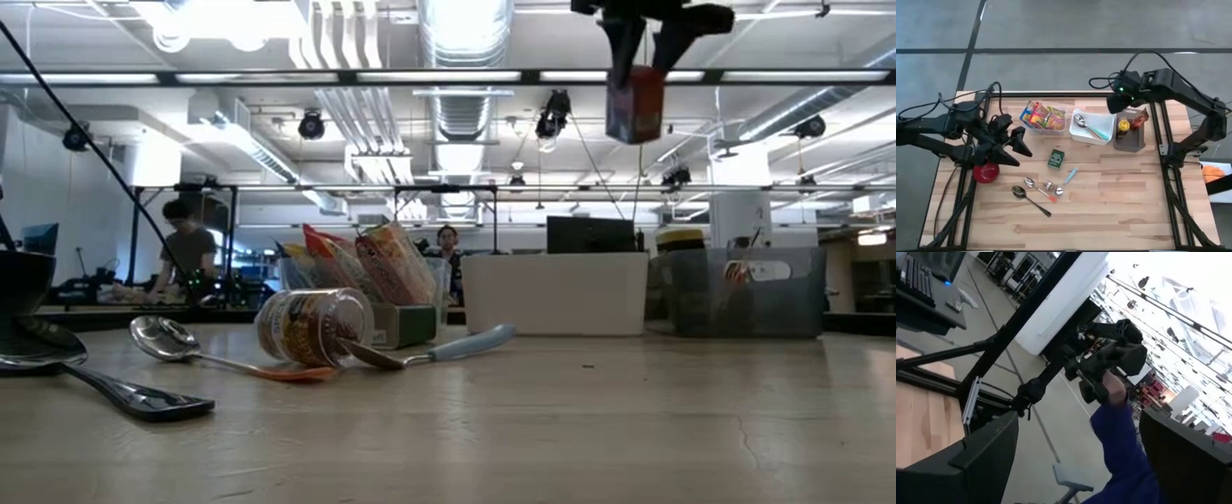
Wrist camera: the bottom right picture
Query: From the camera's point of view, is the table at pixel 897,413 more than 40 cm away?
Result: Yes
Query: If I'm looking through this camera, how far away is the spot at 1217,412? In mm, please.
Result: Roughly 3596 mm.
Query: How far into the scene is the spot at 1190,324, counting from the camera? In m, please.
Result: Depth: 3.796 m.
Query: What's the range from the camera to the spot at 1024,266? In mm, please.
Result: The depth is 4910 mm.
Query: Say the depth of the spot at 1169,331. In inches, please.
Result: 160.3 in or so.
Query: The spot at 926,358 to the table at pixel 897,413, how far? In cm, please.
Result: Around 16.4 cm, point to point.
